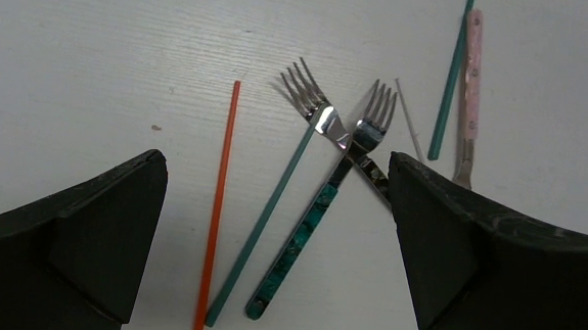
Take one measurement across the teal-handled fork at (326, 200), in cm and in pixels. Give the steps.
Physical size ≈ 20.7 cm
Opposite edges: (259, 317), (391, 89)
Apparent size = √((391 − 259)² + (317 − 89)²) = 263 px
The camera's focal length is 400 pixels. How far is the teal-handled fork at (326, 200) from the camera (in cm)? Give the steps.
Depth = focal length × physical size / apparent size = 400 × 20.7 / 263 = 31.5 cm
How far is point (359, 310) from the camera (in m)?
0.321
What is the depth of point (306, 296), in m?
0.312
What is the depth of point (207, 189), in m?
0.299
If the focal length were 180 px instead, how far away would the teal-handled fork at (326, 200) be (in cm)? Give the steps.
Depth = focal length × physical size / apparent size = 180 × 20.7 / 263 = 14.2 cm
